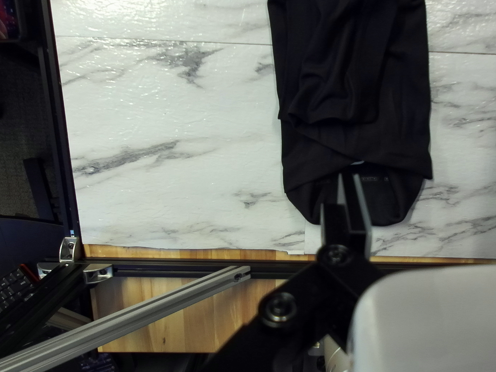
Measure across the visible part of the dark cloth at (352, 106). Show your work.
True size ≈ 18.6 cm
Endpoints: (279, 109), (429, 103)
Apparent size = √((429 - 279)² + (109 - 103)²) = 150 px
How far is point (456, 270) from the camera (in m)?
0.080
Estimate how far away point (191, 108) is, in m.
0.470
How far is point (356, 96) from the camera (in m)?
0.426
